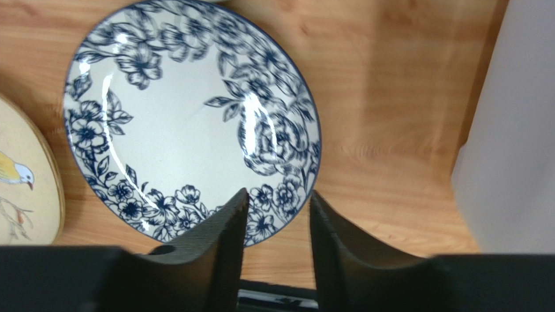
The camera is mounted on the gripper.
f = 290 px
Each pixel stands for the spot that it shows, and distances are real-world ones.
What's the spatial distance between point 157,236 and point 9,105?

Approx. 16.9 centimetres.

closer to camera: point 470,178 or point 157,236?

Point 470,178.

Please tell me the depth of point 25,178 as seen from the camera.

Approx. 28.6 centimetres.

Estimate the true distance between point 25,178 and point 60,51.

Approx. 13.7 centimetres.

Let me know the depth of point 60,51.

Approx. 24.6 centimetres.

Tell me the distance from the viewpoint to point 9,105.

Approx. 24.6 centimetres.

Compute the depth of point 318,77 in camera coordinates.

Approx. 22.7 centimetres.

